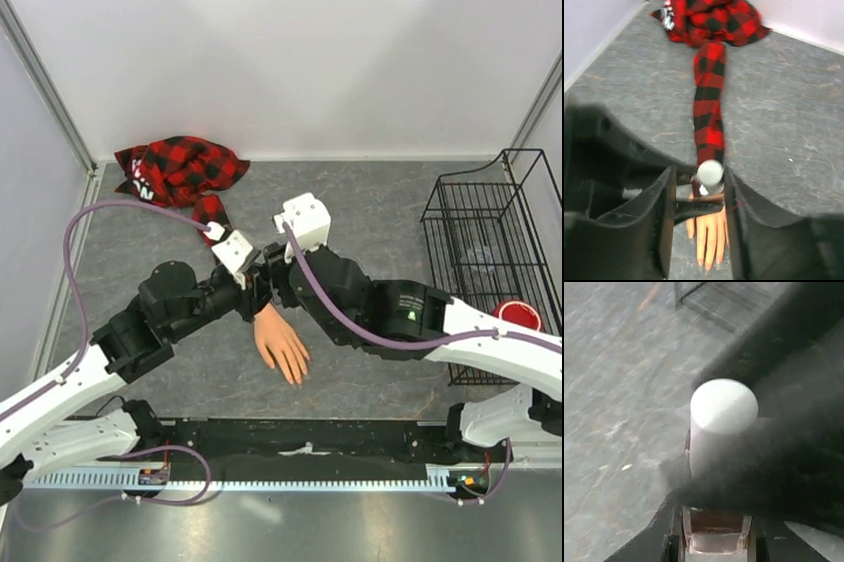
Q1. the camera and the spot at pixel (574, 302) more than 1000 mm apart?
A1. no

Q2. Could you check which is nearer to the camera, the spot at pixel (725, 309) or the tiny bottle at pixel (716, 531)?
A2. tiny bottle at pixel (716, 531)

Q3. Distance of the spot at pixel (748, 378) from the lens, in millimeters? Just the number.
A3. 107

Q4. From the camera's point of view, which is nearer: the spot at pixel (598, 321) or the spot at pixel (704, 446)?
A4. spot at pixel (704, 446)

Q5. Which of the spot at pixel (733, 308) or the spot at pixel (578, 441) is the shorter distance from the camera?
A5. spot at pixel (578, 441)

